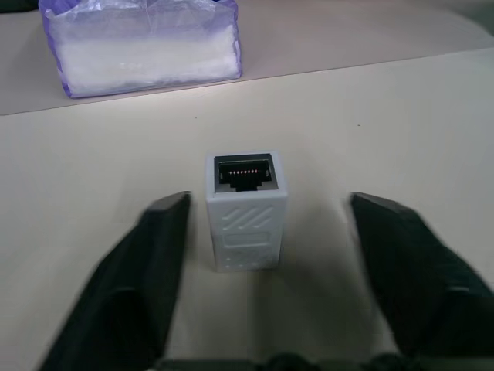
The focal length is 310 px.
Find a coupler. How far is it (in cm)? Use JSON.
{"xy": [248, 209], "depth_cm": 8.0}
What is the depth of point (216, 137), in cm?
13.5
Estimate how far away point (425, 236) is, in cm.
7.1
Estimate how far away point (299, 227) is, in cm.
10.3
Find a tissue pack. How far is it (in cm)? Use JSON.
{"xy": [142, 43], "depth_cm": 15.2}
